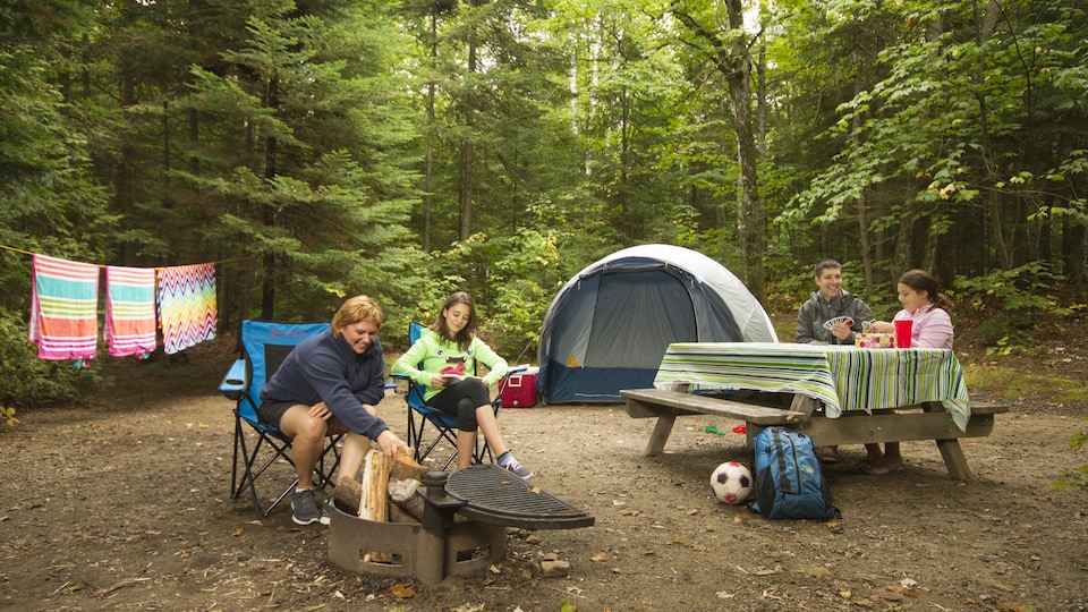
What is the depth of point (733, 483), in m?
3.279
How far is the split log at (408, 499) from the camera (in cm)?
239.8
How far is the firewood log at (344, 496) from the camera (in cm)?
251.8
